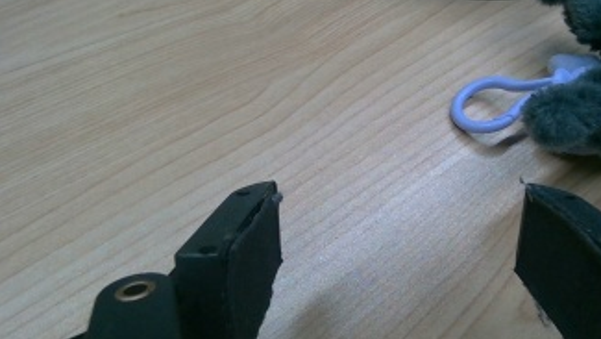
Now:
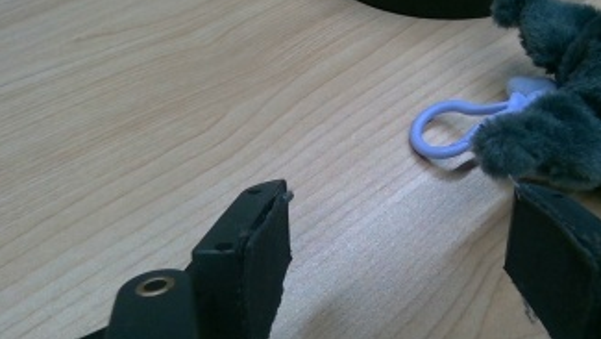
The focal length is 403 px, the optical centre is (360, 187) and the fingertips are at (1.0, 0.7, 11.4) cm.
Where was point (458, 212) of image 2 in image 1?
[501, 185]
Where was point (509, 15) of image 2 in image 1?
out of view
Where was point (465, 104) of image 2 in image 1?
[506, 80]
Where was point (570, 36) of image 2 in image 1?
out of view
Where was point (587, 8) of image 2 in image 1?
out of view
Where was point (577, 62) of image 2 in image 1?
out of view
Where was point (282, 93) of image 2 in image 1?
[322, 68]
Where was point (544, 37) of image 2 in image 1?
[591, 13]
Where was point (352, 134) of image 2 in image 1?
[393, 108]
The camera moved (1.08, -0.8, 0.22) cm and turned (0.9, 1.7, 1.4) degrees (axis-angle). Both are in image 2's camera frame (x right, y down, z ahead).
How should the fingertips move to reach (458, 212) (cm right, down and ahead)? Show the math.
Same point in image 1: (501, 185)
Lens distortion: small
With the camera's turn undone = (501, 185) rotated by (-0.9, -1.7, -1.4) degrees = (488, 188)
Shift in x = 488 - 458 = 30 px
Pixels from centre = 488 - 360 = 128 px
Depth = (focal length * move right - pixels from centre * move ahead) / shift = (403 * 1.08 - 128 * 0.22) / 30 = (435.24 - 28.16) / 30 = 407.08 / 30 = 13.6 cm
Right of the camera = (x - centre x) * depth / focal length = (458 - 360) * 13.6 / 403 = 3.3 cm
Down from the camera = (y - centre y) * depth / focal length = (212 - 187) * 13.6 / 403 = 0.8 cm
Offset = (right, down, depth) - fingertips = (3.3, 0.8, 13.6) - (1.0, 0.7, 11.4) = (2.3, 0.1, 2.2) cm
Between the fingers? no
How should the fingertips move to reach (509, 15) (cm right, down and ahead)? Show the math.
Same point in image 1: out of view, so can't triangulate
Depth by eye ≈ 15.5 cm
Right of the camera = (x - centre x) * depth / focal length = (509 - 360) * 15.5 / 403 = 5.7 cm
Down from the camera = (y - centre y) * depth / focal length = (15 - 187) * 15.5 / 403 = -6.6 cm
Offset = (right, down, depth) - fingertips = (5.7, -6.6, 15.5) - (1.0, 0.7, 11.4) = (4.7, -7.3, 4.1) cm
Between the fingers? no
